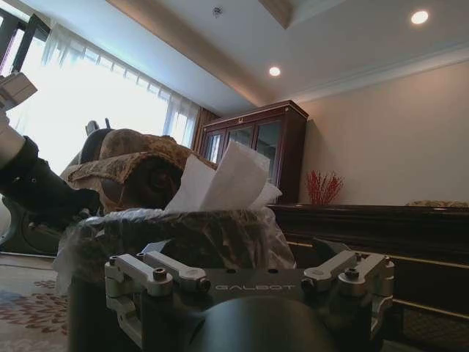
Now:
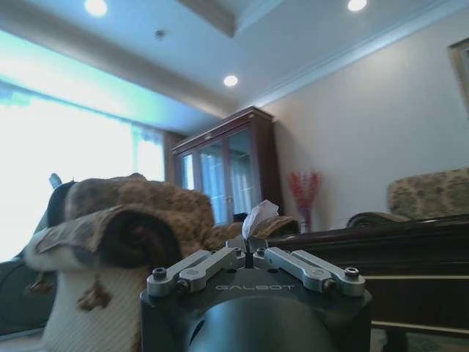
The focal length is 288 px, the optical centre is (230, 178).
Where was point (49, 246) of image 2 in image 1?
[81, 176]
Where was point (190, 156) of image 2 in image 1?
[219, 136]
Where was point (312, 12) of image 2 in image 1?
[371, 17]
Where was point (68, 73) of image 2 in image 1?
[124, 32]
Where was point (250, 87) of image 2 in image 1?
[292, 82]
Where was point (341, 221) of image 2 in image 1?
hidden
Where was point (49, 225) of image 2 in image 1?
[83, 161]
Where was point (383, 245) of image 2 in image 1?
[376, 224]
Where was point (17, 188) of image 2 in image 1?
[57, 128]
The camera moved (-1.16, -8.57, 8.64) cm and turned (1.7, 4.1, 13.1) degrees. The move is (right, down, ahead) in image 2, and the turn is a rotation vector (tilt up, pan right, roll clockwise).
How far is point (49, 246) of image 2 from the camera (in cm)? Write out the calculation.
Match in image 1: (81, 176)
Lens distortion: small
Without the rotation = (81, 176) rotated by (-1.7, -4.1, -13.1) degrees = (58, 222)
Shift in y = 222 - 246 = -24 px
Pixels from centre = 222 - 178 = 44 px
Depth = (focal length * move down - pixels from centre * move ahead) / shift = (288 * (-8.57) - 44 * 8.64) / (-24) = (-2468.16 - 380.16) / (-24) = -2848.32 / (-24) = 118.7 cm
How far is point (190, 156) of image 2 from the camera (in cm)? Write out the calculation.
Match in image 1: (219, 136)
Lens distortion: small
Without the rotation = (219, 136) rotated by (-1.7, -4.1, -13.1) degrees = (190, 150)
Shift in y = 150 - 156 = -6 px, too small to triangulate
Estimated depth ≈ 402.2 cm
